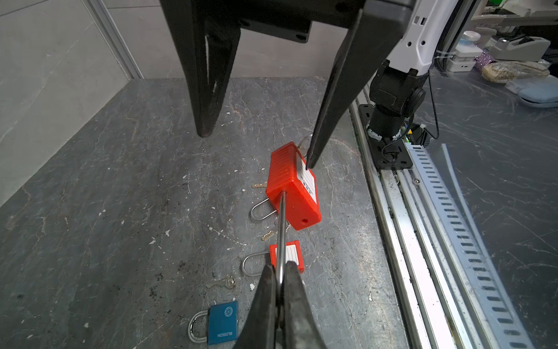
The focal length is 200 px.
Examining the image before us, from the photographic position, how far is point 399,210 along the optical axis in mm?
349

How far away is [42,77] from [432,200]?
0.869 metres

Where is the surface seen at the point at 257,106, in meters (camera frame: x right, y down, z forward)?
(-0.060, -0.178, 0.551)

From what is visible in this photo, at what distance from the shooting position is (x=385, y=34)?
7.6 cm

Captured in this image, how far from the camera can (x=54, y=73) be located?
0.487 metres

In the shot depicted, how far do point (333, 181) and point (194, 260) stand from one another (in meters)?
0.271

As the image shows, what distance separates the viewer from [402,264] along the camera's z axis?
300 mm

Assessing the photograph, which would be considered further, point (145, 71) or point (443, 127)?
point (145, 71)

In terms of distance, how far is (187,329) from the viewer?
10.61 inches

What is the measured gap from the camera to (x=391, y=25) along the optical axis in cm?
7.3

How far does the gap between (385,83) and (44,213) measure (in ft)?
2.166

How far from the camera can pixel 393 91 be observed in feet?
1.131

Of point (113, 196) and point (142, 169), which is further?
point (142, 169)

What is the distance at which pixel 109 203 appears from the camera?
1.272ft

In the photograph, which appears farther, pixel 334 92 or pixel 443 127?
pixel 443 127

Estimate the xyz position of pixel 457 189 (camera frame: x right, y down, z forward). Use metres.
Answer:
(0.322, 0.025, 0.363)

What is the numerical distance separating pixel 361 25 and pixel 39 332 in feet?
1.528

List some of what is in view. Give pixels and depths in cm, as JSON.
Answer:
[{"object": "blue padlock", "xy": [223, 323], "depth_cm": 26.0}, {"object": "red padlock", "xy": [292, 192], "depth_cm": 11.9}, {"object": "table", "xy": [118, 195], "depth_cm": 39.7}]
